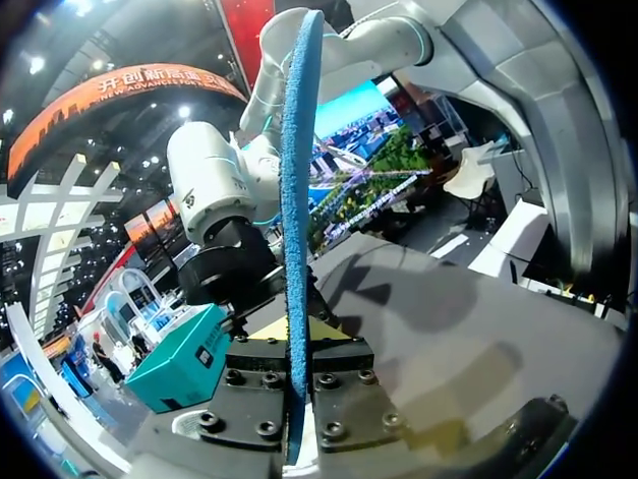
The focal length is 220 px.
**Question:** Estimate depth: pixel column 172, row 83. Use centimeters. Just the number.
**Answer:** 256.4

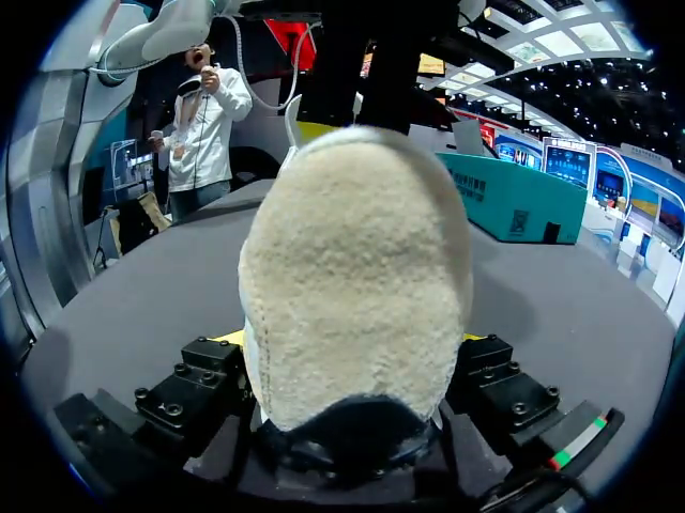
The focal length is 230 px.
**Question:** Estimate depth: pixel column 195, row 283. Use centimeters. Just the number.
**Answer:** 19.3

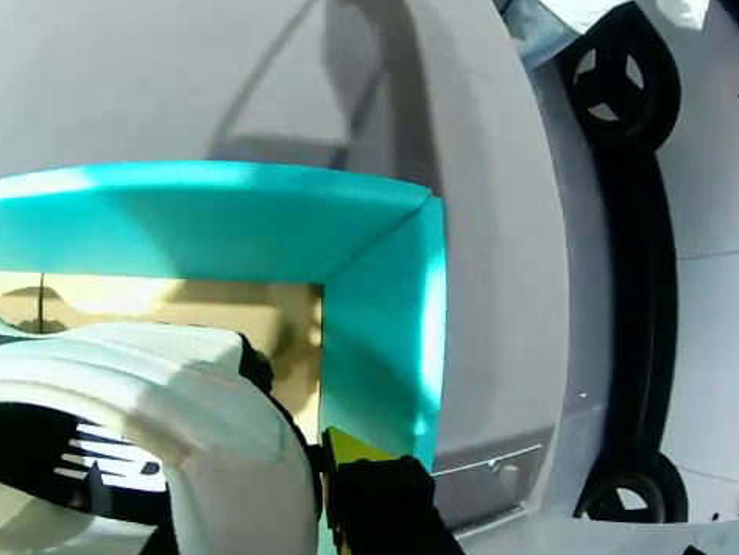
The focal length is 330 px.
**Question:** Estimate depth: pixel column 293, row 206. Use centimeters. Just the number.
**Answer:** 9.8

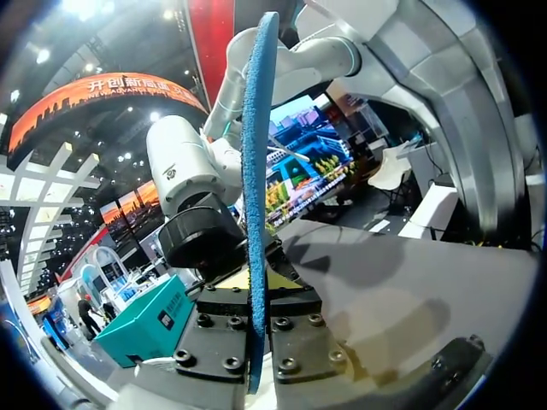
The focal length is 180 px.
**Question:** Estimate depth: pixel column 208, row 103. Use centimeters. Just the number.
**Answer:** 487.7

